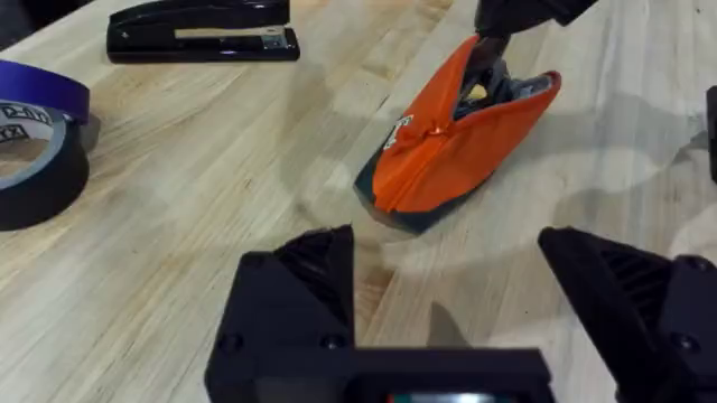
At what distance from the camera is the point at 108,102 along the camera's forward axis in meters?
0.37

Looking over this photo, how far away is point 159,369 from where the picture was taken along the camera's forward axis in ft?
0.87

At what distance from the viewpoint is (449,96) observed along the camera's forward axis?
0.32 metres

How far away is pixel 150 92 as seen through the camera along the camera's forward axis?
0.38 metres

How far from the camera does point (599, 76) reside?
55.2cm

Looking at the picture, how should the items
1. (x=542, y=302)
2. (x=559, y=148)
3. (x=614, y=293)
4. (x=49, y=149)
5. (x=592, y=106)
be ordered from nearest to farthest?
(x=614, y=293), (x=49, y=149), (x=542, y=302), (x=559, y=148), (x=592, y=106)

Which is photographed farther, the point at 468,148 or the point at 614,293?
the point at 468,148

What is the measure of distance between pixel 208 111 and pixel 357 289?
217 mm

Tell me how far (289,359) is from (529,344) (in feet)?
0.96

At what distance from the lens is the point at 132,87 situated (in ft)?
1.25

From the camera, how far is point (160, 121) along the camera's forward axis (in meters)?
0.37

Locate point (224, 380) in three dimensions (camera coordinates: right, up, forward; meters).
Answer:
(-0.029, -0.039, 0.092)

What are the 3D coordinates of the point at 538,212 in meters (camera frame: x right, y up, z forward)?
(0.181, -0.006, 0.404)

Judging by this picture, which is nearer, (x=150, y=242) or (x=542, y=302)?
(x=150, y=242)

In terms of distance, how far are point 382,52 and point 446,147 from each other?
0.736 ft

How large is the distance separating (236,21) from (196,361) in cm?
30.4

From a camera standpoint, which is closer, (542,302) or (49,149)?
(49,149)

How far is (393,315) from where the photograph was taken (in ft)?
1.04

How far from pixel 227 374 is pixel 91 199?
28.6 cm

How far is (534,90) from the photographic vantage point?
41.2cm

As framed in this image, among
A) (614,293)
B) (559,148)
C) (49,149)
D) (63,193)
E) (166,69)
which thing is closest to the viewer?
(614,293)

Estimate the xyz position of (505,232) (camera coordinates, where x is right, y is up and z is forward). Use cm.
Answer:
(14.1, -2.5, 38.2)

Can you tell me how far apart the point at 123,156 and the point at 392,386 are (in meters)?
0.33
